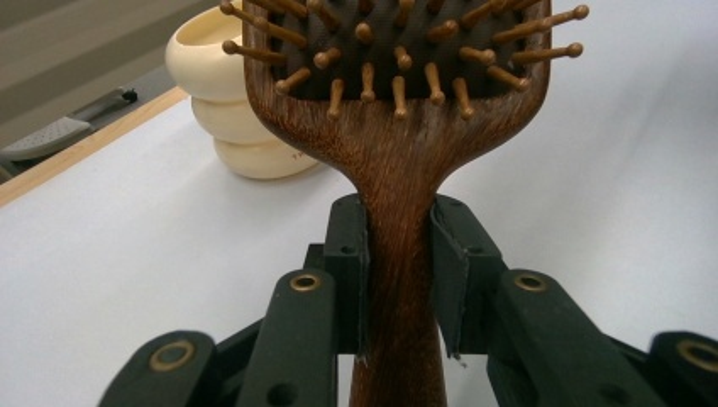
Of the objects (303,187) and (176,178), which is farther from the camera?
(176,178)

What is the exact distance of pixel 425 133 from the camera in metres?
0.085

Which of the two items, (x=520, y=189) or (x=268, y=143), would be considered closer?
(x=520, y=189)

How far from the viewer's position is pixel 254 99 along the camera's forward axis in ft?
0.291

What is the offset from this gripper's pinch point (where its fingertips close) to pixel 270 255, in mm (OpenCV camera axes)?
(-64, 24, 109)

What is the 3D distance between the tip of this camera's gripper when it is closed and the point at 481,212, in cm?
11.8

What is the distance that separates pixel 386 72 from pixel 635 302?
159mm

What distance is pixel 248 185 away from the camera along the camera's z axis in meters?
0.272

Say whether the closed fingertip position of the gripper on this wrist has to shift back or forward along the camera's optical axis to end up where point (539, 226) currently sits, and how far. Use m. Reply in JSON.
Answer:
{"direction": "forward", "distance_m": 0.086}

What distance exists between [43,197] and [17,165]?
1709mm

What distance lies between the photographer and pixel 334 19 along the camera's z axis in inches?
3.16

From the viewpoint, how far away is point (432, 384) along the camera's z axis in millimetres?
85

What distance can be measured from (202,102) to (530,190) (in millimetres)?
210

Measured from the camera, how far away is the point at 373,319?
0.283ft

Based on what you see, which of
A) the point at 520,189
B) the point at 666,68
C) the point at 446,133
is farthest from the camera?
the point at 666,68

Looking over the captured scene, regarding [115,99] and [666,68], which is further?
[115,99]

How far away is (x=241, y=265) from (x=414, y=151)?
16.7 cm

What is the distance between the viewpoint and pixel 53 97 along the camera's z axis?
1122mm

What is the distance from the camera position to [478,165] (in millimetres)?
241

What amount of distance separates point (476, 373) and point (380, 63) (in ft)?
0.440

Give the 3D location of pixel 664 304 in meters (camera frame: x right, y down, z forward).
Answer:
(0.134, 0.044, 0.160)

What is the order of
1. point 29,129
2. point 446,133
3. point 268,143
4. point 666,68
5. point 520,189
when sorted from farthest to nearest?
point 29,129 → point 666,68 → point 268,143 → point 520,189 → point 446,133

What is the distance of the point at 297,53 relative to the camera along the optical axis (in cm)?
8.5

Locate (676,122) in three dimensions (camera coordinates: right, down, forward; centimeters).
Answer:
(20.2, -5.1, 23.2)

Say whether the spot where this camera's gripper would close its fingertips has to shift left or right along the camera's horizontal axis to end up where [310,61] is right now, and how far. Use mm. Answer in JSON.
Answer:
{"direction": "left", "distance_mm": 21}

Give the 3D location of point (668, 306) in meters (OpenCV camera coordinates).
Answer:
(0.135, 0.045, 0.159)

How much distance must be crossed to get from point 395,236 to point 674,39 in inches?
13.78
